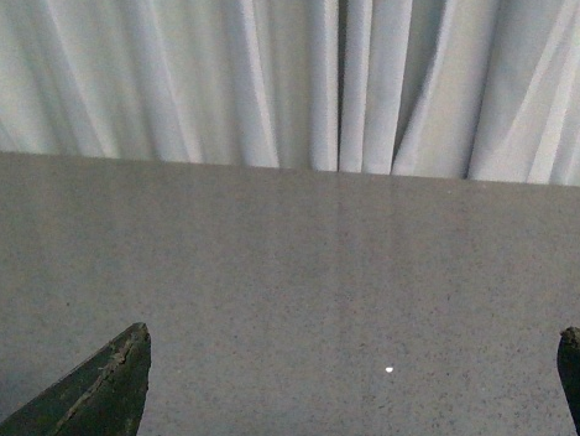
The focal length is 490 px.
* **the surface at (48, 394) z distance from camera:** 0.077 m
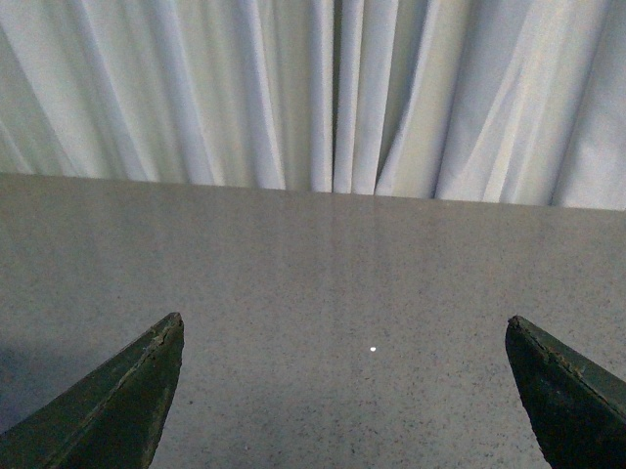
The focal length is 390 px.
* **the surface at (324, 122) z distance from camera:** 0.626 m
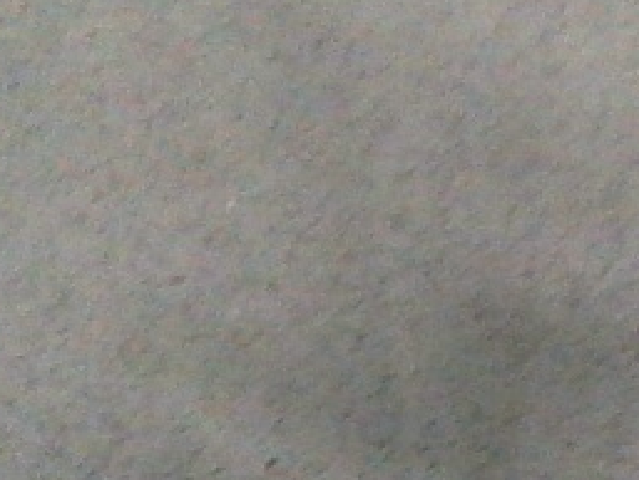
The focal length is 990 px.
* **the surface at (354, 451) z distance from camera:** 0.308 m
